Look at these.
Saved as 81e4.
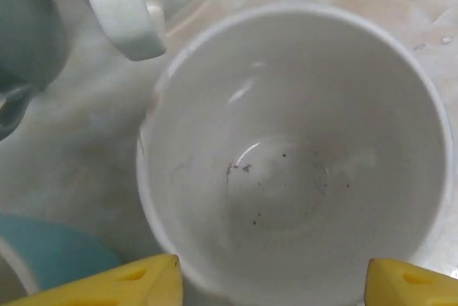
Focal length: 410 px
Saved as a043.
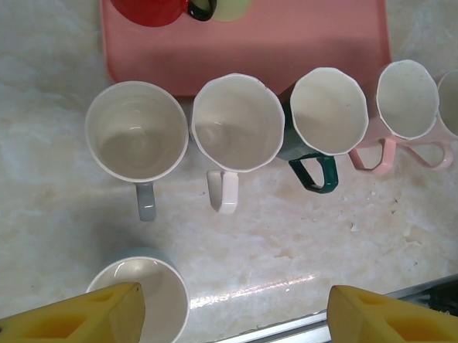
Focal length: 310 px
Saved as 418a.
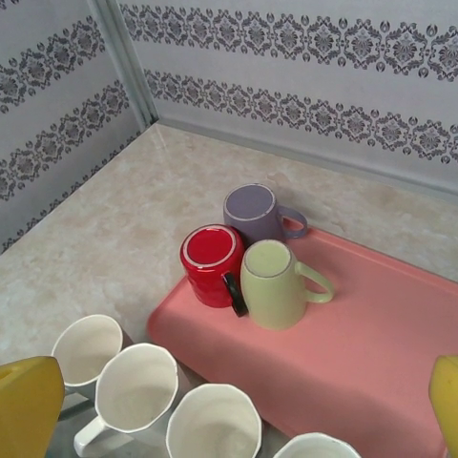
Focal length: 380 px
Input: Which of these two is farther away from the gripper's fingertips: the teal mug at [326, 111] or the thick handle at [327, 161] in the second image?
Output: teal mug
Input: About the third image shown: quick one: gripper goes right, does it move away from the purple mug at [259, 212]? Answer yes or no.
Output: No.
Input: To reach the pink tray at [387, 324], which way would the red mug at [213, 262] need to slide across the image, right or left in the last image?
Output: right
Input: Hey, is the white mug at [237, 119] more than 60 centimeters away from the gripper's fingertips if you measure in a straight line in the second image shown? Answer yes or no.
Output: No.
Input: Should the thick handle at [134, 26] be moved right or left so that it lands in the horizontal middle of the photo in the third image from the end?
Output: right
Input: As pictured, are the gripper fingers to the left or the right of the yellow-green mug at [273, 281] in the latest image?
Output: left
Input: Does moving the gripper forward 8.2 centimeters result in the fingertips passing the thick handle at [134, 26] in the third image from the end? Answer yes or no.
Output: Yes.
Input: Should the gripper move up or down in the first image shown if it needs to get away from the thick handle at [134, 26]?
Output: down
